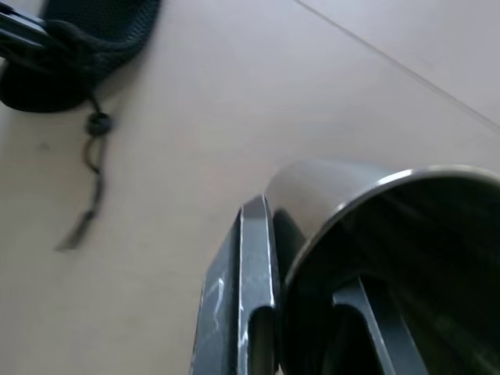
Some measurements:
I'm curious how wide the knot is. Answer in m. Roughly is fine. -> 0.02 meters
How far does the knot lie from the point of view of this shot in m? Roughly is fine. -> 0.23 meters
